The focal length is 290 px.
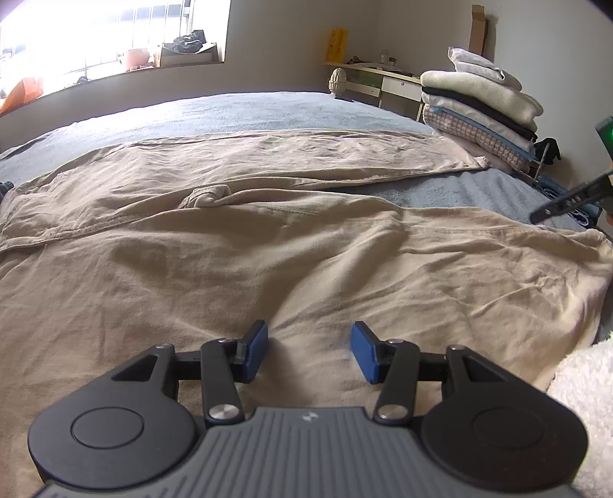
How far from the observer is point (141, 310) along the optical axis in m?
0.146

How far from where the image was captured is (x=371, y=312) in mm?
171

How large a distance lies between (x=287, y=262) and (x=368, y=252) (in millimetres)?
62

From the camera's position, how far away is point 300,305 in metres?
0.169

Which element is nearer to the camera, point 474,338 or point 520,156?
point 474,338

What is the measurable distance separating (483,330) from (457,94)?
0.626m

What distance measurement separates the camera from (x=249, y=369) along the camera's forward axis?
9.6 cm

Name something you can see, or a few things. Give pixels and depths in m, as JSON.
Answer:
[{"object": "creased beige cotton trousers", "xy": [267, 245], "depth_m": 0.203}]

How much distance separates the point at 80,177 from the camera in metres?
0.270

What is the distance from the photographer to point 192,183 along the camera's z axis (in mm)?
259

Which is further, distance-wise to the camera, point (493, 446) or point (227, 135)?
point (227, 135)

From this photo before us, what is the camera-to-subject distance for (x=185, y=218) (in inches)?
7.78

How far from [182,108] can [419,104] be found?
1305mm

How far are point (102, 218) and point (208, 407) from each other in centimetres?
20.6

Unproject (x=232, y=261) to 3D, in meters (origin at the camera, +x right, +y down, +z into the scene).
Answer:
(-0.049, -0.001, 0.185)

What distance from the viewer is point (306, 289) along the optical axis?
18.0 centimetres

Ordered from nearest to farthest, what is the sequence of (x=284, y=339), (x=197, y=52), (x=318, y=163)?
(x=284, y=339) → (x=318, y=163) → (x=197, y=52)

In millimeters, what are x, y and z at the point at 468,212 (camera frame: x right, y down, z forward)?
(194, -61, 300)
